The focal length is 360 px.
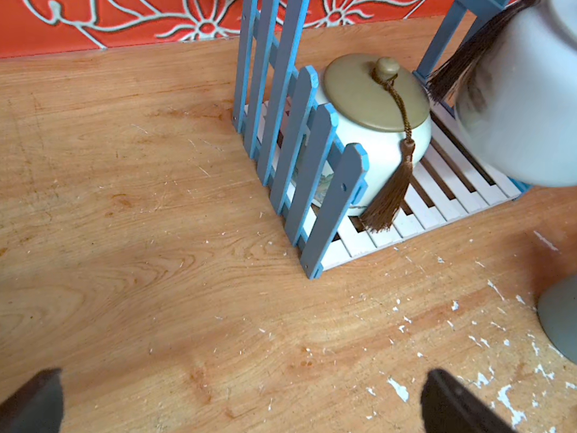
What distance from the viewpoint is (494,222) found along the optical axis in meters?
0.449

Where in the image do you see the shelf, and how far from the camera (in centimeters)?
(320, 151), 25.8 centimeters

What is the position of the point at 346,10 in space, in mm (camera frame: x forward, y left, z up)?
(625, -98, 339)

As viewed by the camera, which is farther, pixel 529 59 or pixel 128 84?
pixel 128 84

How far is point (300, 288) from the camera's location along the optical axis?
13.84 inches

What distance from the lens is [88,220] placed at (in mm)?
331

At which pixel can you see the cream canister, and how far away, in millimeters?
(374, 120), 302 millimeters

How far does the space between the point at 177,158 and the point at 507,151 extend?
0.309 meters

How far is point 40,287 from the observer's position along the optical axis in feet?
0.959

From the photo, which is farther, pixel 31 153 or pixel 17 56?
pixel 17 56

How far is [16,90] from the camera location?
385 millimetres

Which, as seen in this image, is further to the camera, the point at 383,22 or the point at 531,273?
the point at 383,22

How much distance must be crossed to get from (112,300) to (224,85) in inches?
11.65

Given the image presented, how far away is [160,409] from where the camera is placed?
276mm

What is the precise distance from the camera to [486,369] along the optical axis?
35.8 cm

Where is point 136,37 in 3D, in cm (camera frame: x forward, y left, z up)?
(48.4, 22.4, 24.7)

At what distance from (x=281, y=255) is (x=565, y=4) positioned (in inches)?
10.97

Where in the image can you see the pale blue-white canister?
[575,104]

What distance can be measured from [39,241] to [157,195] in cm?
11.6

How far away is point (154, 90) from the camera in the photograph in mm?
436
